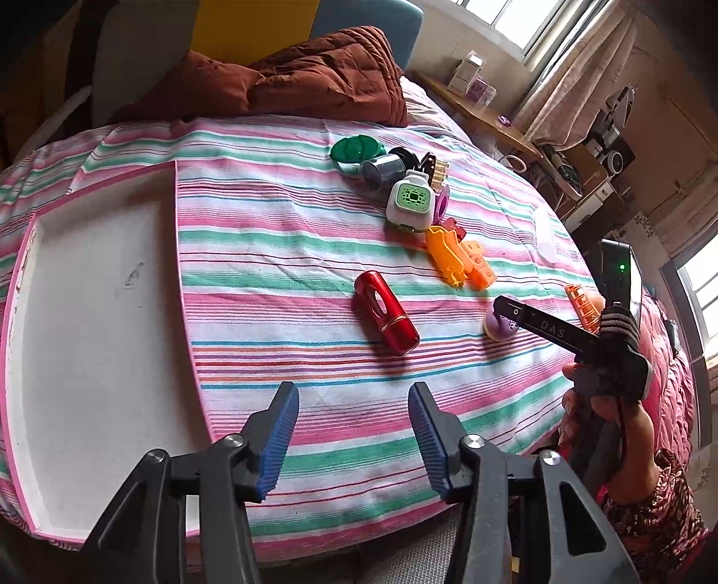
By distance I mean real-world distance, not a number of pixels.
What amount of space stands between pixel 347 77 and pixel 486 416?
22.08 inches

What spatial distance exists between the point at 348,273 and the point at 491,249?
234 millimetres

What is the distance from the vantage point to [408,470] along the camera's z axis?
0.173 m

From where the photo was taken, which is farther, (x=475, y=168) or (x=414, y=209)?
(x=475, y=168)

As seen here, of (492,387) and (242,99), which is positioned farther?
(242,99)

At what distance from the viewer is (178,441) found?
0.437 ft

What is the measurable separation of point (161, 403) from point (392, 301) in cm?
18.3

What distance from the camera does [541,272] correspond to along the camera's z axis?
0.379 metres

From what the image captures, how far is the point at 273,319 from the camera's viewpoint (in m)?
0.195

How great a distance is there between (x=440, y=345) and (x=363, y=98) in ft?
1.403

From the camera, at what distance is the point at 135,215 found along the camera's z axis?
18.8 cm

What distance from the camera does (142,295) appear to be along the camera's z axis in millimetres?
163

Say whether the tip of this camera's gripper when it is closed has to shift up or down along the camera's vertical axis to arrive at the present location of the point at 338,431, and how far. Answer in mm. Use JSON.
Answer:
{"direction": "down", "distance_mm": 44}

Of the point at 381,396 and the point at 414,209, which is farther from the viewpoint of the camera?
the point at 414,209

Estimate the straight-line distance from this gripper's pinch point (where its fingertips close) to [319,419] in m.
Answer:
0.058

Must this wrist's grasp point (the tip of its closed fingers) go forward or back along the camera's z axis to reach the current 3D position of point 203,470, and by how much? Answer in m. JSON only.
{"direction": "back", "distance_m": 0.071}

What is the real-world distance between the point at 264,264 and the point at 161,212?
4.71 inches

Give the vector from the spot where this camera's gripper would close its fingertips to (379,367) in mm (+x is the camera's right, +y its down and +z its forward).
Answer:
(21, 6, 76)

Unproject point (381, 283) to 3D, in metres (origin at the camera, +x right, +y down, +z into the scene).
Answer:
(0.023, -0.024, 0.218)

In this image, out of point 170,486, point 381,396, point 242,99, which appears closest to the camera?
point 170,486

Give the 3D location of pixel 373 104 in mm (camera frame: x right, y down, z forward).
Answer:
(36, -366, 382)

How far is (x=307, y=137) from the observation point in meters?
0.330

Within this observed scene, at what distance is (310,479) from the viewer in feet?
0.493

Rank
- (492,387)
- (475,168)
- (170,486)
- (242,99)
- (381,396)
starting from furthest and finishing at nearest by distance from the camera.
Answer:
(475,168) > (242,99) > (492,387) > (381,396) > (170,486)

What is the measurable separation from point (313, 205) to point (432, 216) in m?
0.126

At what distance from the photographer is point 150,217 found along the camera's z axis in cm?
19.2

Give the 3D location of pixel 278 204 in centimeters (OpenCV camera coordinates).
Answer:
(-7.3, -10.7, 24.9)
